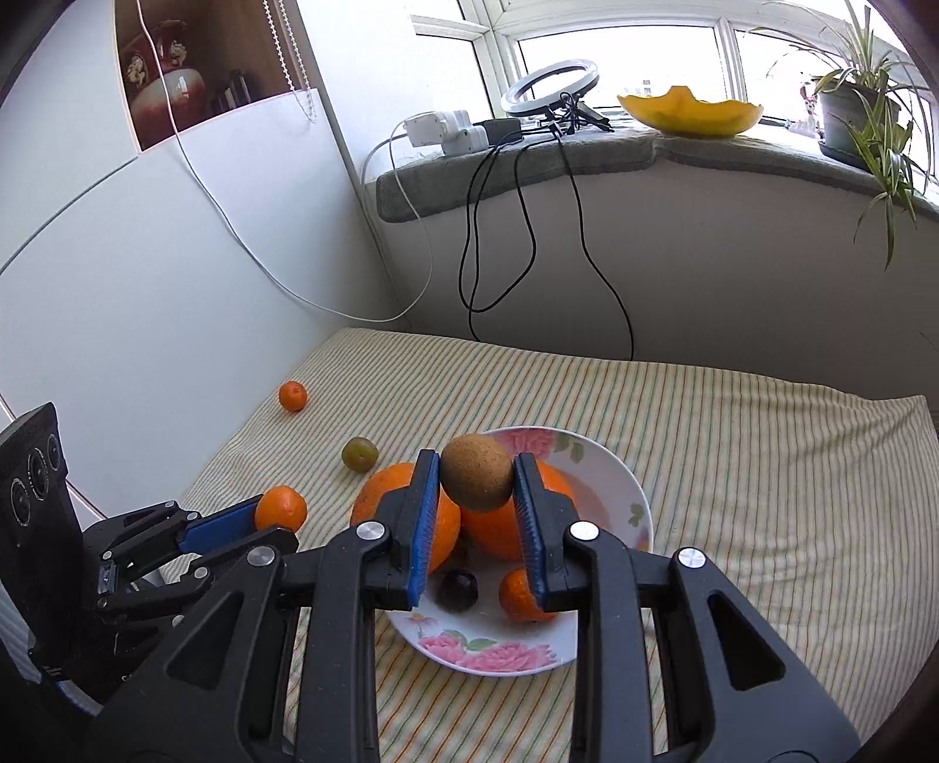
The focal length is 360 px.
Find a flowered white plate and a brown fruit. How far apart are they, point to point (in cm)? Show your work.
Flowered white plate: pixel (480, 642), depth ≈ 16.1 cm
Brown fruit: pixel (474, 462), depth ≈ 10.7 cm
Offset in the image plane ≈ 12.5 cm
Depth offset = 16.1 - 10.7 = 5.4 cm
Straight-line distance = √(offset in the image plane² + depth offset²) = √(12.5² + 5.4²) = 13.6 cm
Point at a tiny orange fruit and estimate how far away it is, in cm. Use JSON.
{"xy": [281, 507], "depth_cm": 13.8}
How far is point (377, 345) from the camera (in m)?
0.473
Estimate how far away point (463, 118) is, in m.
0.425
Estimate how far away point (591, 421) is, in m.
0.291
